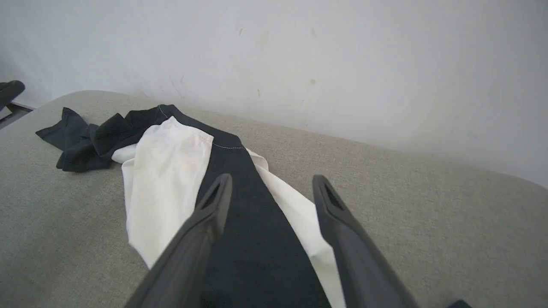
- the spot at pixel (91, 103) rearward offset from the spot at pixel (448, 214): 0.230 m
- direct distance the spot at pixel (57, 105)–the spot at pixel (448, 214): 0.799 m
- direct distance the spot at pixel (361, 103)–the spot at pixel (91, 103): 0.603 m
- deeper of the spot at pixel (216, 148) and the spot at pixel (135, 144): the spot at pixel (135, 144)
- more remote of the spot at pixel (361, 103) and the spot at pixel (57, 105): the spot at pixel (57, 105)
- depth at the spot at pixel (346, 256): 0.067 m
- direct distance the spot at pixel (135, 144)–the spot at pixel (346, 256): 0.330 m
